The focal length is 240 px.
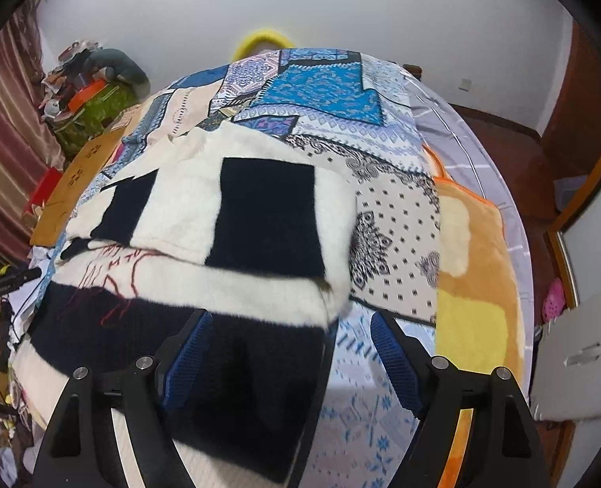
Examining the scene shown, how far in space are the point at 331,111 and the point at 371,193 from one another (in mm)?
206

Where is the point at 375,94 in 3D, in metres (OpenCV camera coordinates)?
(0.150, -0.297, 0.403)

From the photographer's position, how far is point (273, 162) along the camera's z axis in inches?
10.23

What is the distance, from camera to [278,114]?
1.198 ft

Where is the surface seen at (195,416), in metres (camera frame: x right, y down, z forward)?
(-0.061, 0.102, 0.107)

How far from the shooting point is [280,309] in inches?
6.70

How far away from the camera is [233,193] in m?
0.238

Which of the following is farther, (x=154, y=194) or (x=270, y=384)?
(x=154, y=194)

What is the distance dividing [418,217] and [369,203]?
67 mm

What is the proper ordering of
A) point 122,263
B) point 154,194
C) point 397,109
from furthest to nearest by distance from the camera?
point 397,109 → point 154,194 → point 122,263

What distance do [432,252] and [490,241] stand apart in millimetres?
107

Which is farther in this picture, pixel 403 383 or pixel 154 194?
pixel 154 194

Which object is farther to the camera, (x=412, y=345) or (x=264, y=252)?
(x=264, y=252)

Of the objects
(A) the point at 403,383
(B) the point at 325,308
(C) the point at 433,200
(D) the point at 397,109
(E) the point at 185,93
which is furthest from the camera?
(E) the point at 185,93

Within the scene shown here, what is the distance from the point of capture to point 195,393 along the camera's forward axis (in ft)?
0.385

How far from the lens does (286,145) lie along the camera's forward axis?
28.2 centimetres

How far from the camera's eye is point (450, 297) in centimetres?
24.7

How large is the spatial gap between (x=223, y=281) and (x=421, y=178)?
11.47 inches

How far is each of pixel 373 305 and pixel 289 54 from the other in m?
0.680

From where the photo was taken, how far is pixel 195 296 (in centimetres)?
18.1

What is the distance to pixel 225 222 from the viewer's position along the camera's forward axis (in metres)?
0.222

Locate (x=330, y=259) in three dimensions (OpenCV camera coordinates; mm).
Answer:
(23, 12, 186)

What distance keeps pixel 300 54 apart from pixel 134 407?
748 millimetres
